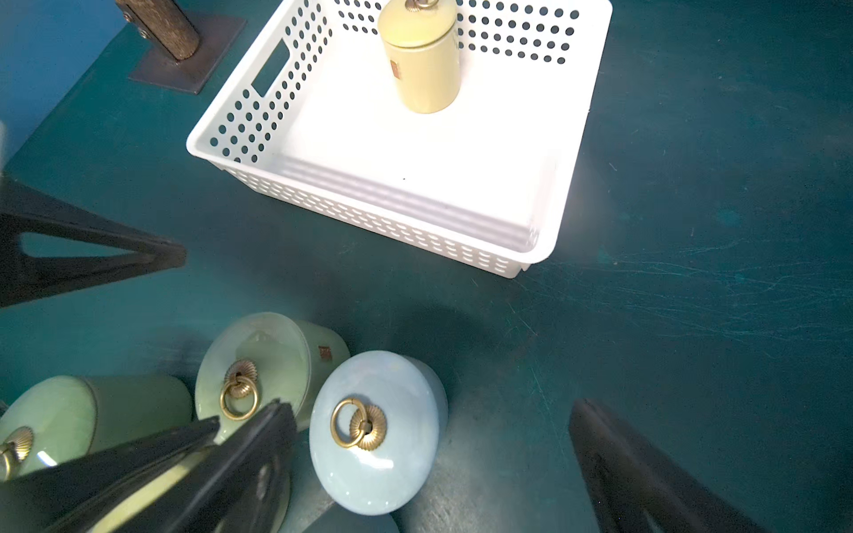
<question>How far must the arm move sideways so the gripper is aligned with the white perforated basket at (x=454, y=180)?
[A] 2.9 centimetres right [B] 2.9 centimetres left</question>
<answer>[A]</answer>
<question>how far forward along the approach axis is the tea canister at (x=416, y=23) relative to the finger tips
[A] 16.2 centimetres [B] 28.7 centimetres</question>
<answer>[B]</answer>
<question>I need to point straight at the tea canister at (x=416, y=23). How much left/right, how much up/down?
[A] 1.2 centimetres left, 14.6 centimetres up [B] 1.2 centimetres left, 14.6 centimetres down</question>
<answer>[A]</answer>
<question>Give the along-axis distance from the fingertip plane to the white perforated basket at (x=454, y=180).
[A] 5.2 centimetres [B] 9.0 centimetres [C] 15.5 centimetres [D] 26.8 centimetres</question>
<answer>[D]</answer>
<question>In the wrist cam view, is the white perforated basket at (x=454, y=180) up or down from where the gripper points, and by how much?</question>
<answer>1.0 centimetres up.</answer>
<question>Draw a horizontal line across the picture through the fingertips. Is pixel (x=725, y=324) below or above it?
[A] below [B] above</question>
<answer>[B]</answer>
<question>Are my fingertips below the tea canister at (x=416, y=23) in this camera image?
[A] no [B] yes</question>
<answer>[B]</answer>
